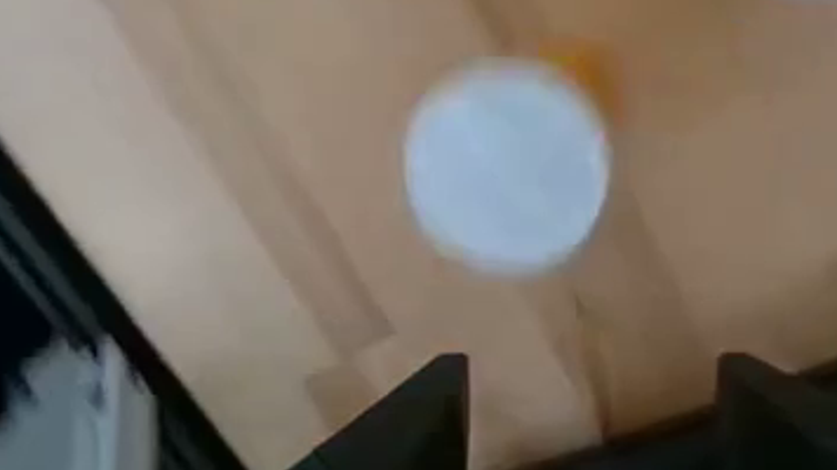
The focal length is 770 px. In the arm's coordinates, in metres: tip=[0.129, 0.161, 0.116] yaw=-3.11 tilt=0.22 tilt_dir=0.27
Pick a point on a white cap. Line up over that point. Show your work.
White cap: pixel (504, 151)
Spot straight below the gripper: (663, 156)
Offset right in the picture ≈ -0.026 m
Offset up in the picture ≈ 0.020 m
Picture right, in the arm's axes = (cos(yaw), sin(yaw)) = (cos(-3.11), sin(-3.11)) = (-1.000, -0.032)
Picture up, in the arm's axes = (-sin(yaw), cos(yaw)) = (0.032, -1.000)
Move = offset right × picture right + offset up × picture up = -0.026 × (-1.000, -0.032) + 0.020 × (0.032, -1.000) = (0.027, -0.019) m
Goal = tip + move = (0.129, 0.161) + (0.027, -0.019) = (0.156, 0.142) m
Distance to move = √(0.027² + (-0.019)²) = 0.033 m
Already lined up (within 0.02 m)? 0.033 ≥ 0.02, so no
